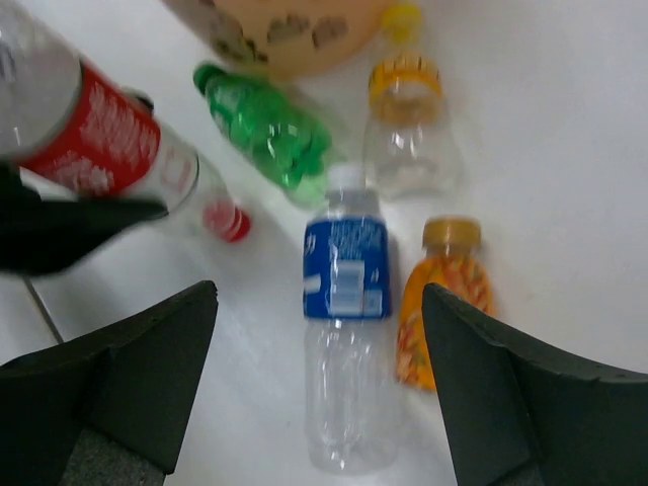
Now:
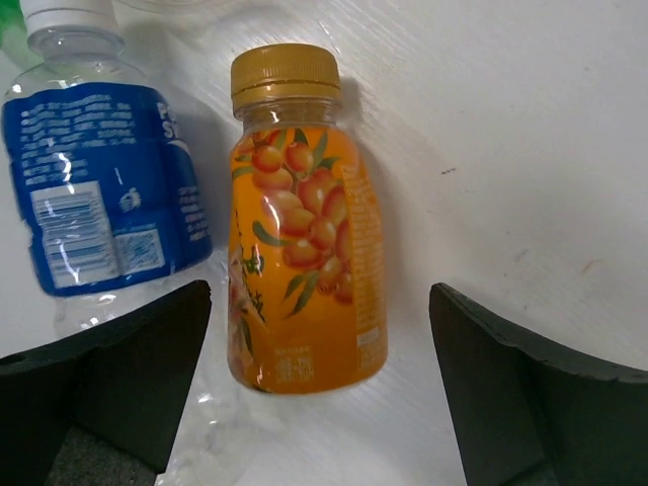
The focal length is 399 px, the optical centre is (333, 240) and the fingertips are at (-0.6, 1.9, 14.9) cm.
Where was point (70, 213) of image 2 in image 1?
[348, 276]
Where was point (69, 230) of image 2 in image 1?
[345, 285]
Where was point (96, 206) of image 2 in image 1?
[361, 274]
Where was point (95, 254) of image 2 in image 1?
[354, 300]
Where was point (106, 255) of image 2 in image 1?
[359, 301]
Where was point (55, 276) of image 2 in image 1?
[331, 308]
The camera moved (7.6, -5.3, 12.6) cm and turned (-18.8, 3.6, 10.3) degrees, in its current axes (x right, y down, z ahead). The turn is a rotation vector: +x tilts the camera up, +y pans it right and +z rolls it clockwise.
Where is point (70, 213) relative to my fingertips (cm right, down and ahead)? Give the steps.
Match in image 1: (348, 276)
Lens distortion: small
Without the rotation = (348, 276) rotated by (18.8, -3.6, -10.3) degrees = (317, 143)
Parallax in x = 317 - 70 = 247 px
Pixels from centre = 317 - 333 = -16 px
Depth = (focal length * move right - pixels from centre * move ahead) / parallax = (399 * 7.6 - (-16) * 12.6) / 247 = (3032.4 - (-201.6)) / 247 = 3234 / 247 = 13.1 cm
Right of the camera ~ -8.8 cm
Down from the camera ~ -0.9 cm
From the fingertips = (right, down, depth) - fingertips = (-8.8, -0.9, 13.1) - (-0.6, 1.9, 14.9) = (-8.2, -2.8, -1.8) cm
Between the fingers? no
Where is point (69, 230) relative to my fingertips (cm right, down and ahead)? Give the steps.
Match in image 1: (345, 285)
Lens distortion: small
Without the rotation = (345, 285) rotated by (18.8, -3.6, -10.3) degrees = (316, 153)
Parallax in x = 316 - 69 = 247 px
Pixels from centre = 316 - 333 = -17 px
Depth = (focal length * move right - pixels from centre * move ahead) / parallax = (399 * 7.6 - (-17) * 12.6) / 247 = (3032.4 - (-214.2)) / 247 = 3246.6 / 247 = 13.1 cm
Right of the camera = (x - centre x) * depth / focal length = (69 - 333) * 13.1 / 399 = -8.7 cm
Down from the camera = (y - centre y) * depth / focal length = (230 - 240) * 13.1 / 399 = -0.3 cm
From the fingertips = (right, down, depth) - fingertips = (-8.7, -0.3, 13.1) - (-0.6, 1.9, 14.9) = (-8.1, -2.2, -1.8) cm
Between the fingers? no
